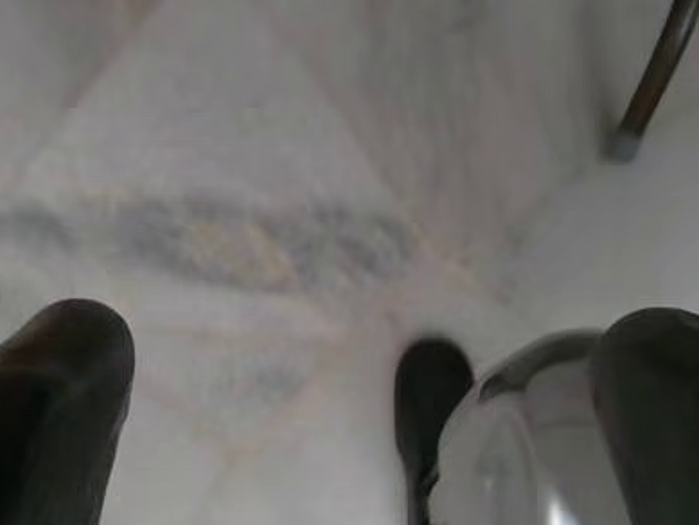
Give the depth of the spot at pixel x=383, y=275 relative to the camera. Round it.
Roughly 62 cm from the viewpoint.
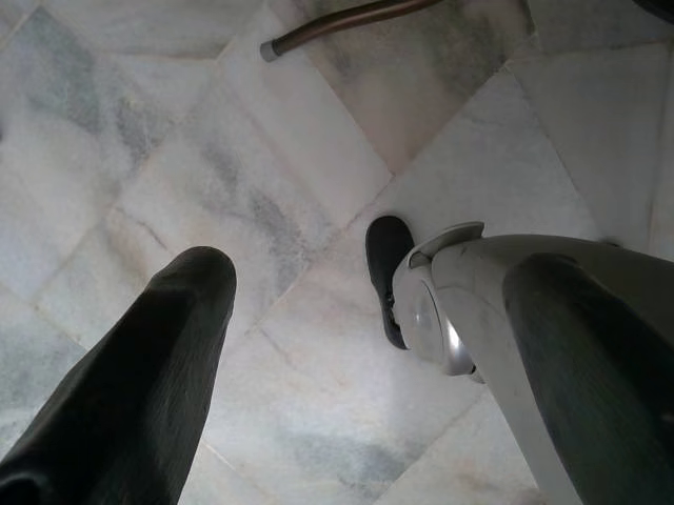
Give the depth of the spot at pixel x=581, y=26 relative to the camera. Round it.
Roughly 59 cm from the viewpoint.
